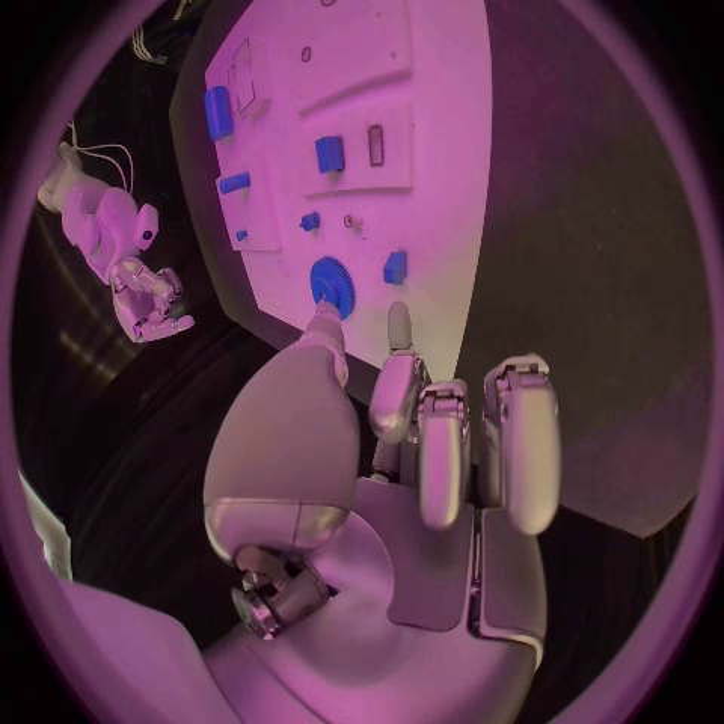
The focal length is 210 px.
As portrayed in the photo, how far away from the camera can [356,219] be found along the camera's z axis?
17.9 centimetres

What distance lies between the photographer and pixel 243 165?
0.189 meters

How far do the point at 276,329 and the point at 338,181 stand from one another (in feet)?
0.960

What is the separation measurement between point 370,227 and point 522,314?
0.152m

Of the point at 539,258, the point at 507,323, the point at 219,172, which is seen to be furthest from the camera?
the point at 219,172

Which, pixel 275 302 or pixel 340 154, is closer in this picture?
pixel 340 154

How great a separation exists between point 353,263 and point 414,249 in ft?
0.230

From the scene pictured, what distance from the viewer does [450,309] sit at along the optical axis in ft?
0.607

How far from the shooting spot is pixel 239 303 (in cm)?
43.6

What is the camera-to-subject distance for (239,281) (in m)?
0.378

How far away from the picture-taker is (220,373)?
0.816 metres

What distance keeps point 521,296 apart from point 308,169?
0.699 feet

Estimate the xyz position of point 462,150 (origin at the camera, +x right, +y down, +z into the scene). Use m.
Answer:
(0.067, -0.119, 0.103)

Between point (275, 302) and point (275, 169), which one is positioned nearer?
point (275, 169)

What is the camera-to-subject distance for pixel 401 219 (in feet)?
0.519

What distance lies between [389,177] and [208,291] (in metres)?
1.190

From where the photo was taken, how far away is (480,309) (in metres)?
0.170

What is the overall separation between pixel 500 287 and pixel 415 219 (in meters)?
0.085

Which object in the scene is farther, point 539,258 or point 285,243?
point 285,243

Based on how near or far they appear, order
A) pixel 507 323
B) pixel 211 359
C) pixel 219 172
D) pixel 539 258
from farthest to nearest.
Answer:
pixel 211 359, pixel 219 172, pixel 507 323, pixel 539 258

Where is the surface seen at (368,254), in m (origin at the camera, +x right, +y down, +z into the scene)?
(0.003, -0.089, 0.196)

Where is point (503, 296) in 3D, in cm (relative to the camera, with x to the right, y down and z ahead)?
(11.8, -4.7, 15.0)

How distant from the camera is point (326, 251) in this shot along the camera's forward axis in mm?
219
